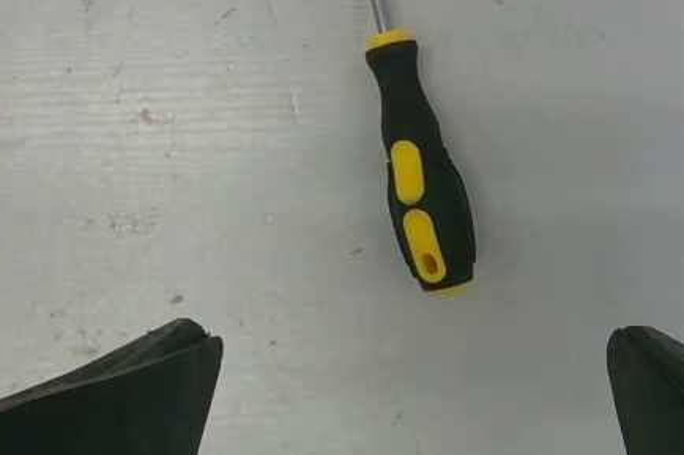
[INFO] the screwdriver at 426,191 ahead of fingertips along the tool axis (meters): 0.099
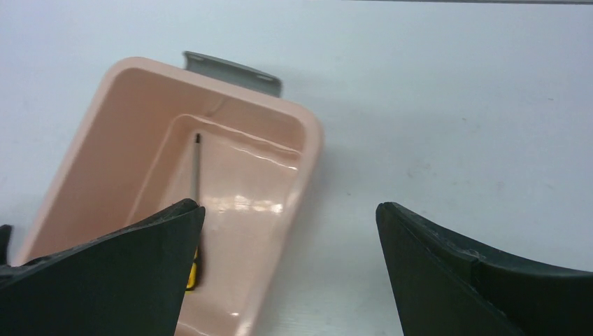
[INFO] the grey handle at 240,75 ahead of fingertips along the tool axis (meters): 0.168
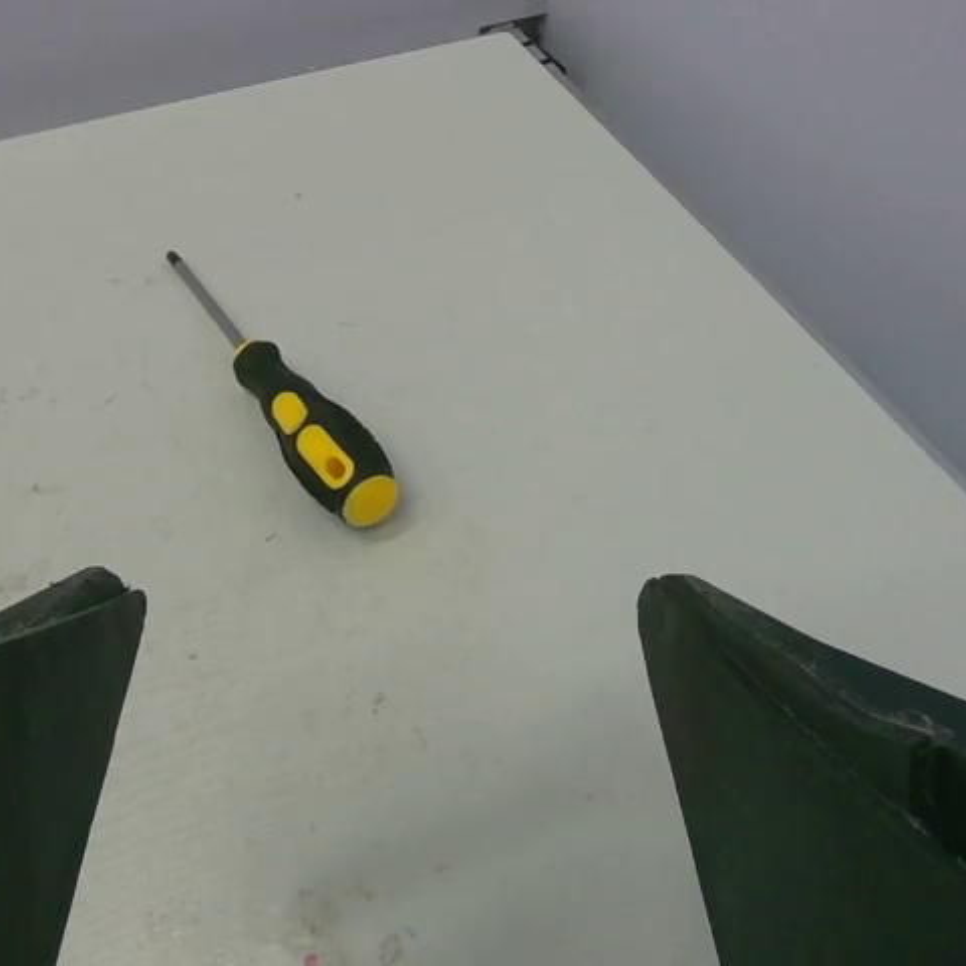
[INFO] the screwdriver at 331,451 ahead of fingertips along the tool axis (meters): 0.118
